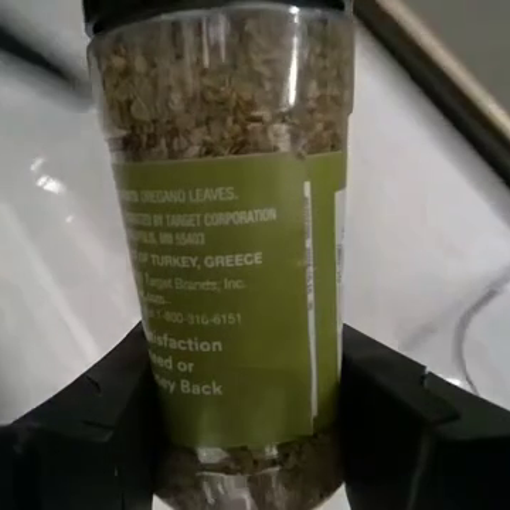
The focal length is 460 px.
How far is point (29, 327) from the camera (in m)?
0.365
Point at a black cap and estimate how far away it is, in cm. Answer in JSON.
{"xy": [98, 21], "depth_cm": 6.7}
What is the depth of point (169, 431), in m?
0.079
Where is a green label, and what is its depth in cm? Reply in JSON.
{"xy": [233, 225], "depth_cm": 6.5}
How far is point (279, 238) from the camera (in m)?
0.067
